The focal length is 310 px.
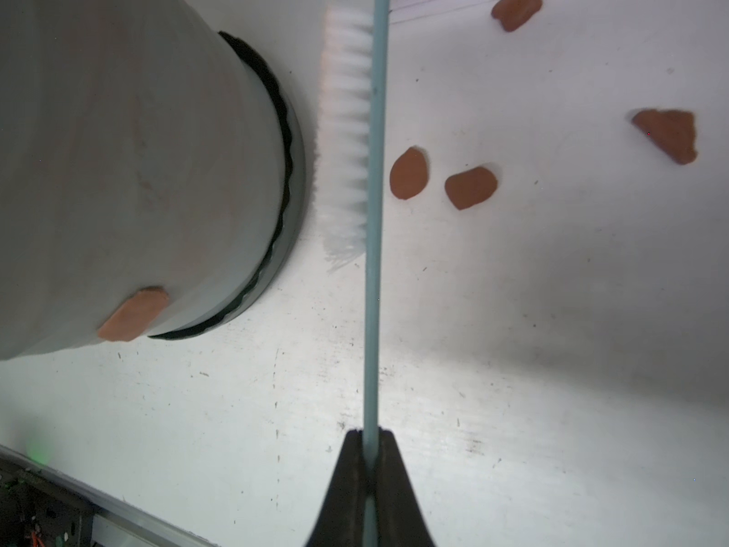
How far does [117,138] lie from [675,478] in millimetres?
272

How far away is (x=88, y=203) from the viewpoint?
103mm

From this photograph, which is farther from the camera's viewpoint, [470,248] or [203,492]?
[203,492]

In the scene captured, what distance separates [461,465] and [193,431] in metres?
0.200

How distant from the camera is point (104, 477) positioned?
267 millimetres

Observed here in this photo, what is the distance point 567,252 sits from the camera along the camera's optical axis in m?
0.164

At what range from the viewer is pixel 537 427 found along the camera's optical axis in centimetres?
16.4

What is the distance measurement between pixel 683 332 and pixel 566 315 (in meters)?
0.048

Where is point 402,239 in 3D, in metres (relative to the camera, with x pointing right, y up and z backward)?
(0.024, 0.020, -0.192)

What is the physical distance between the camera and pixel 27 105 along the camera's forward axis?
0.278 ft

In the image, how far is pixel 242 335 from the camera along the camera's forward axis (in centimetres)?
22.7

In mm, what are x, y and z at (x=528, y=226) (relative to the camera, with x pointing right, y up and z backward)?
(90, 24, -170)

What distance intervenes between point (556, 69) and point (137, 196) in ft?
0.702

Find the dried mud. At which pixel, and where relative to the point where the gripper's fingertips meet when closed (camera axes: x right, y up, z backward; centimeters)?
(134, 314), offset (-10.0, 3.4, -3.7)

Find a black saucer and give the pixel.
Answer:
(288,156)

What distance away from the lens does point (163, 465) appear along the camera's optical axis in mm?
247

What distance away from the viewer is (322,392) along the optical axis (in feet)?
0.671

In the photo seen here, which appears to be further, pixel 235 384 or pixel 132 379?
pixel 132 379

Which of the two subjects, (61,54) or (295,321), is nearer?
(61,54)
